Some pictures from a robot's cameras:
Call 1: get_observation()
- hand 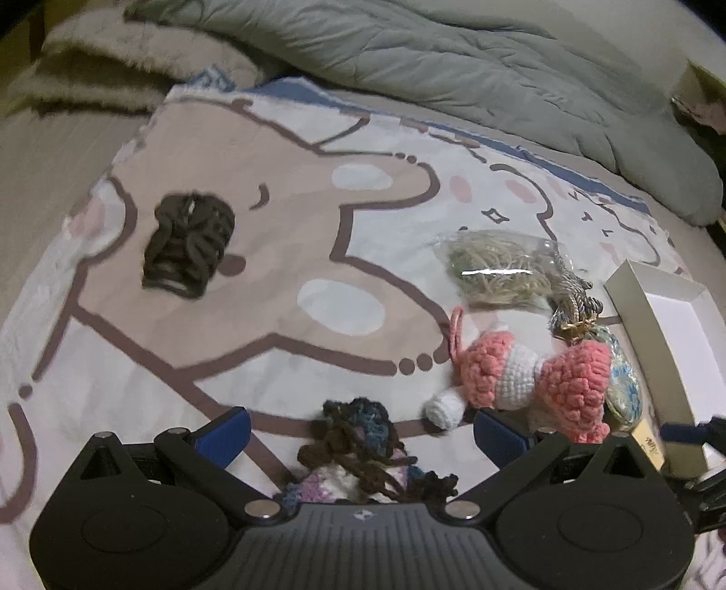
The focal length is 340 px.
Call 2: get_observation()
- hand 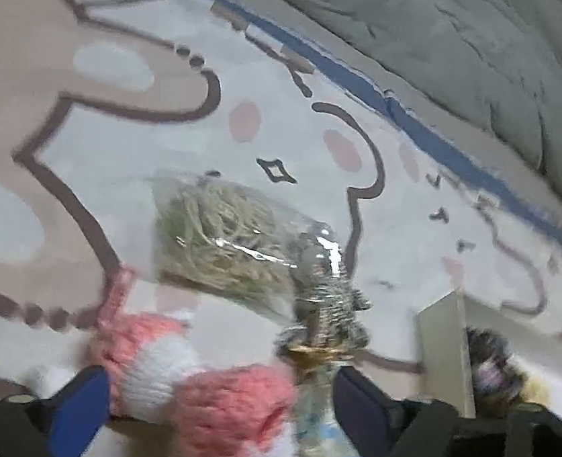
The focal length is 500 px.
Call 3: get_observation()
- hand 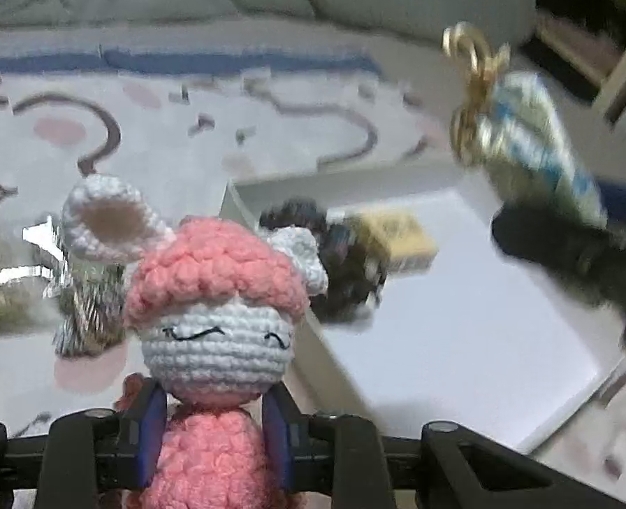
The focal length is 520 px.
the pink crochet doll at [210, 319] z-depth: 12.9 cm
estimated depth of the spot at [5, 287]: 26.9 cm
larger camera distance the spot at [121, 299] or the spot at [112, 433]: the spot at [121, 299]
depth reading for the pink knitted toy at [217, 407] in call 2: 18.9 cm
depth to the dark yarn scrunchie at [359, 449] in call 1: 15.4 cm
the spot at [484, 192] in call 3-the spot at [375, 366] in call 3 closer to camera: the spot at [375, 366] in call 3
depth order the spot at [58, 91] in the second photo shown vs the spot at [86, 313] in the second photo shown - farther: the spot at [58, 91] in the second photo shown
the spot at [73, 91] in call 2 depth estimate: 32.7 cm
